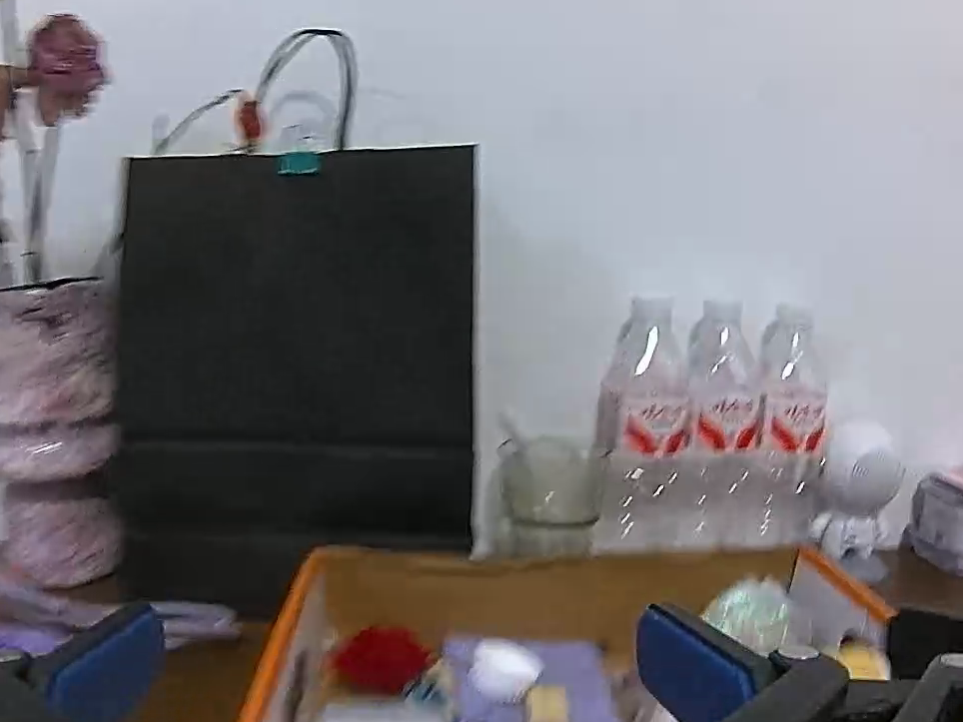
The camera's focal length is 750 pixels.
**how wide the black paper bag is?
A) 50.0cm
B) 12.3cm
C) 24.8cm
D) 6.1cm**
C)

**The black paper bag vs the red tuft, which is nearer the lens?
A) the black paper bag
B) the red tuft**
B)

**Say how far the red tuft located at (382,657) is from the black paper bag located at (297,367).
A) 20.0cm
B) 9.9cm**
A)

